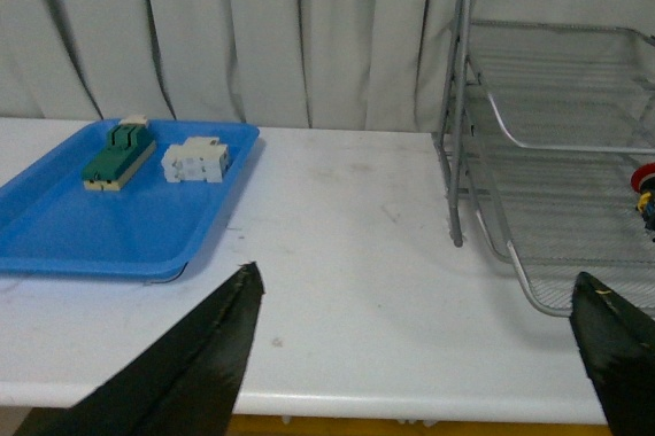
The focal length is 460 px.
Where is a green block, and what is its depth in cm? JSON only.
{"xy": [118, 152], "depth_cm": 61.1}
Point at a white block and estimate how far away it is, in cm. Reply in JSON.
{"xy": [197, 162], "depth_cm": 59.3}
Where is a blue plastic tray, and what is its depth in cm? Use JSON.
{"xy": [69, 223], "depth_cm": 52.5}
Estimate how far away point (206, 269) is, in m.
0.468
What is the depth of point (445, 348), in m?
0.392
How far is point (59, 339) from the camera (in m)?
0.390
